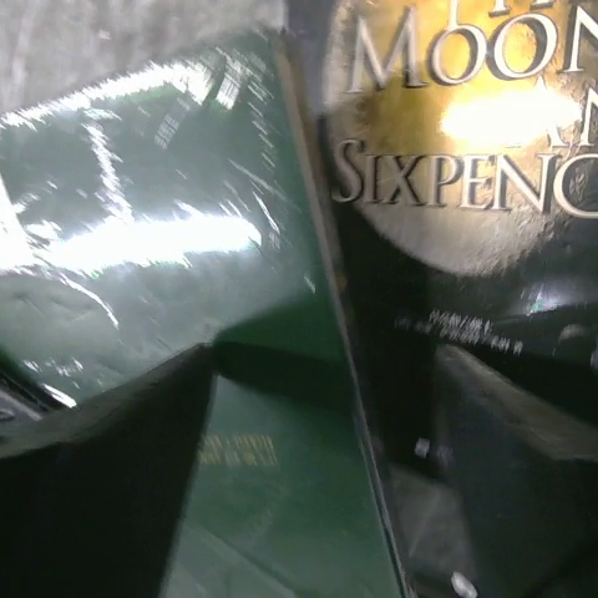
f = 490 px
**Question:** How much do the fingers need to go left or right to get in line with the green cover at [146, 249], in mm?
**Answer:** 52 millimetres to the left

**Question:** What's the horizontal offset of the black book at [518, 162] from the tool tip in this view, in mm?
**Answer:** 54 millimetres to the right

